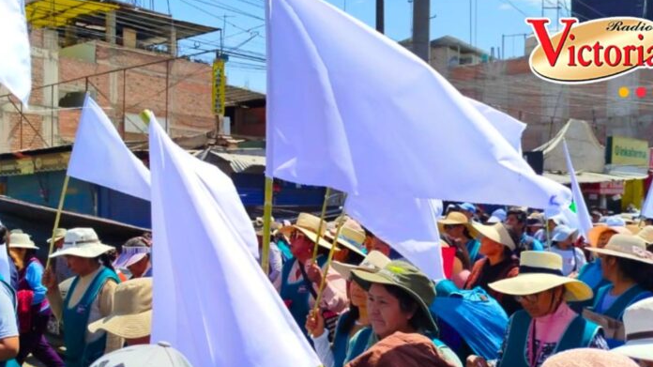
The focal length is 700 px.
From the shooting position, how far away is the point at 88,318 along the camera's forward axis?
13.3ft

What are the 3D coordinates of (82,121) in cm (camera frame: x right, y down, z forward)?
(-188, -48, 546)

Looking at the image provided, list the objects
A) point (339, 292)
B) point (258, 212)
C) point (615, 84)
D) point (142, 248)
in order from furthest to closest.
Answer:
point (615, 84), point (258, 212), point (142, 248), point (339, 292)

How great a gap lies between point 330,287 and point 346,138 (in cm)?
130

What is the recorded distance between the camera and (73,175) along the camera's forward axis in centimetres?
546

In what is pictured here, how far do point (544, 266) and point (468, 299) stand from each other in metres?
0.64

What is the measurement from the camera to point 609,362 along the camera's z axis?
180cm

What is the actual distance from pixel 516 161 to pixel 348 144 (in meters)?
0.84

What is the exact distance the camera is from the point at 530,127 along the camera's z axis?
111ft

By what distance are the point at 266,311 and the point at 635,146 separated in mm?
27140

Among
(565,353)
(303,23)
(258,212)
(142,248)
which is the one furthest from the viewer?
(258,212)

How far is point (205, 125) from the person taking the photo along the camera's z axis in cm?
2952

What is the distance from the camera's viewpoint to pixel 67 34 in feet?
93.4

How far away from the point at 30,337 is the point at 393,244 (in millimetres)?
3132

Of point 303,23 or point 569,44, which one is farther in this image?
point 569,44

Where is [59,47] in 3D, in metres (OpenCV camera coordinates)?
(-10.18, -5.19, 27.11)

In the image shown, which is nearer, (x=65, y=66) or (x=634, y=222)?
(x=634, y=222)

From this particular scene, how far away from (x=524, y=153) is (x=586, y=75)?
7641 mm

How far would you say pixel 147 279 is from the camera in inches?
141

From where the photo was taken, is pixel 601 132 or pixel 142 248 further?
pixel 601 132

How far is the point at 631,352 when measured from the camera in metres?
2.63

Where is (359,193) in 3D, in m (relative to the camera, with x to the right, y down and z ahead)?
(0.15, 0.05, 3.22)

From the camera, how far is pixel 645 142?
27.3 metres
